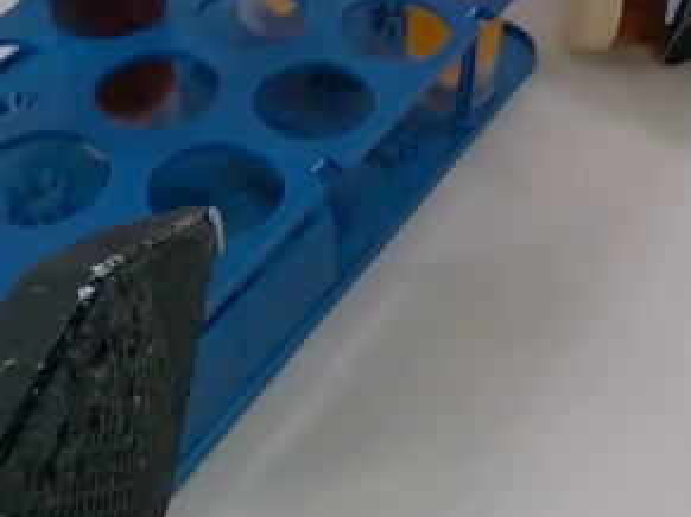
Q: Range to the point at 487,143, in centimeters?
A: 27.5 cm.
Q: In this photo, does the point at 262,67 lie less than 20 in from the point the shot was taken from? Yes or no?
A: Yes.
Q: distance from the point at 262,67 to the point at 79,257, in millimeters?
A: 153 mm.
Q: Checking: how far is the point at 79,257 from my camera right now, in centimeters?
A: 8.1 cm.
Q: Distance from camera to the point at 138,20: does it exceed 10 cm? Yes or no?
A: Yes.
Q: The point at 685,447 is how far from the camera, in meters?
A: 0.210 m.
